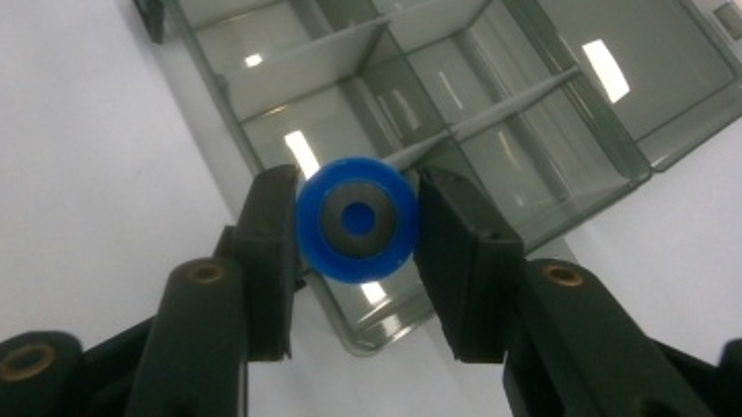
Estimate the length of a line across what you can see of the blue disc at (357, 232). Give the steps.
Physical span ≈ 2.4 cm
Endpoints: (357, 159), (357, 282)
Span in pixels = 282 − 159 = 123 px
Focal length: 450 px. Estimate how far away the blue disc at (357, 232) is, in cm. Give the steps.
Distance = focal length × physical span ÷ span in pixels = 450 × 2.4 ÷ 123 = 8.8 cm
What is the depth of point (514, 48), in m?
0.216
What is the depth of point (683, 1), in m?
0.242
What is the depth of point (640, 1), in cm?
23.9
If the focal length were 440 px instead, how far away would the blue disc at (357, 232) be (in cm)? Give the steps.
Distance = focal length × physical span ÷ span in pixels = 440 × 2.4 ÷ 123 = 8.6 cm
